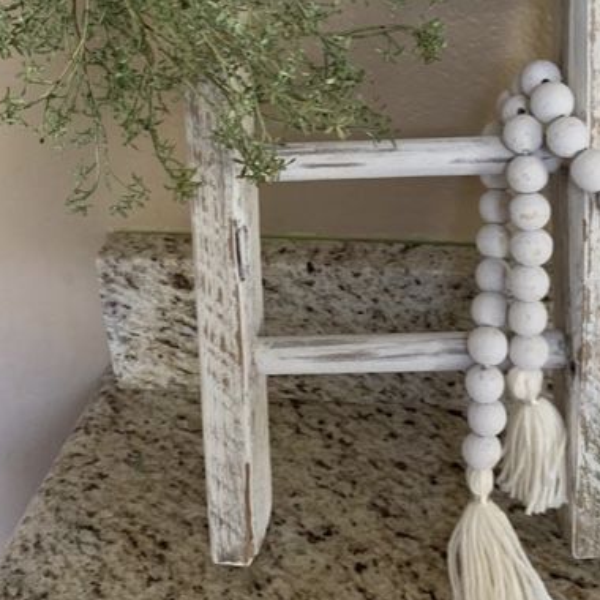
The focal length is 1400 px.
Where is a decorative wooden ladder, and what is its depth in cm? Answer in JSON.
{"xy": [465, 155], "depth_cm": 76.8}
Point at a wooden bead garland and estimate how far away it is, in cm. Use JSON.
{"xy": [525, 316], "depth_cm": 76.6}
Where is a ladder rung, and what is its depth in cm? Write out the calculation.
Pixel: (378, 352)
Opposite edges: (258, 356), (564, 349)
Span in the image = √((564 − 258)² + (356 − 349)²) = 306 px
Actual span ≈ 17.4 cm
Depth = focal length × actual span ÷ span in the image = 1400 × 17.4 ÷ 306 = 79.6 cm
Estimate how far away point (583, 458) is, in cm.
79.0
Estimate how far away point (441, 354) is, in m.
0.79
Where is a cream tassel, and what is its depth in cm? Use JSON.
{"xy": [495, 570], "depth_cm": 77.3}
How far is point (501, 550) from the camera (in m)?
0.78
